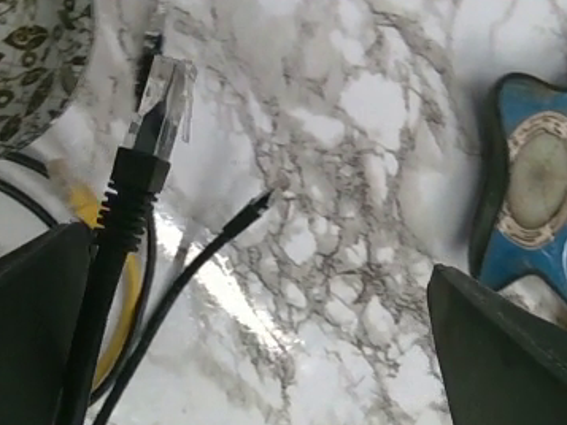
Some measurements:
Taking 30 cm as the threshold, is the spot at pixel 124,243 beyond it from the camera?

no

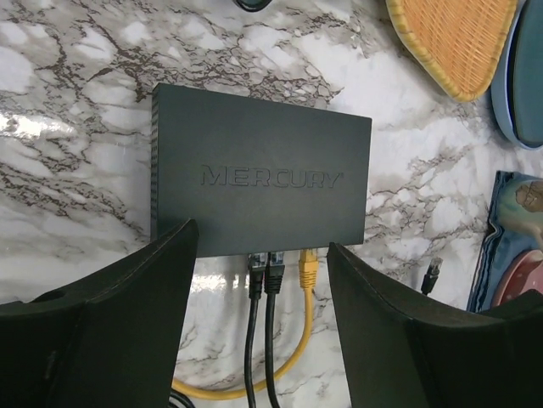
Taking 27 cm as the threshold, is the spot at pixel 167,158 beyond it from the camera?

no

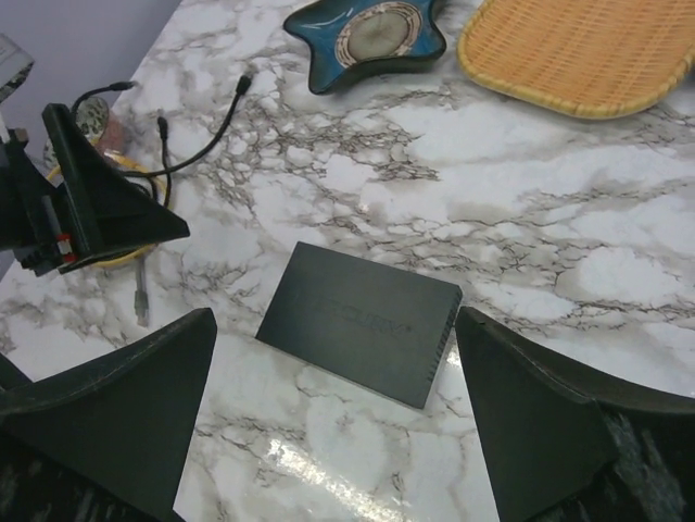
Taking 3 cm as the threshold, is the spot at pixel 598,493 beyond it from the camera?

yes

